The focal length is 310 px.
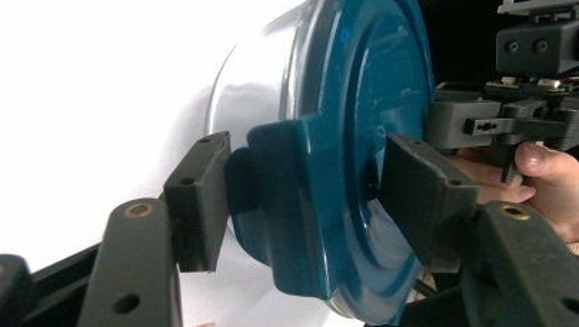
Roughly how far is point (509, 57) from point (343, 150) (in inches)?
7.83

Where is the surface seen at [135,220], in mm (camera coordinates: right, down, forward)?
(-34, 13, 68)

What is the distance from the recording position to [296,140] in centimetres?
8.5

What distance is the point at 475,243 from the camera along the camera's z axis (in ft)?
0.227

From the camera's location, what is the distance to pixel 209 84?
168 mm

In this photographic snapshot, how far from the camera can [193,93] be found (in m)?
0.159

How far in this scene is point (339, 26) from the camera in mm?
94

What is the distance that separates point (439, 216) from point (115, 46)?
0.468 ft

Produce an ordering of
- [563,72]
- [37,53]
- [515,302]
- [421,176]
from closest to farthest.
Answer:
[515,302] < [421,176] < [37,53] < [563,72]

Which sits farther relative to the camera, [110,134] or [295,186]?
[110,134]

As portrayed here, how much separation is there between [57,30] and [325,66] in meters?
0.106

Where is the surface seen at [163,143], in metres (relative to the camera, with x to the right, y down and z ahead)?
(-0.057, -0.009, 0.139)

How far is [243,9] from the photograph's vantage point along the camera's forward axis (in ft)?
0.667

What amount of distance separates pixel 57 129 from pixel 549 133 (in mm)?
257

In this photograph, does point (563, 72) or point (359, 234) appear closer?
point (359, 234)

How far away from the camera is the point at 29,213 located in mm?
98

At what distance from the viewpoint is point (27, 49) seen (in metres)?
0.109
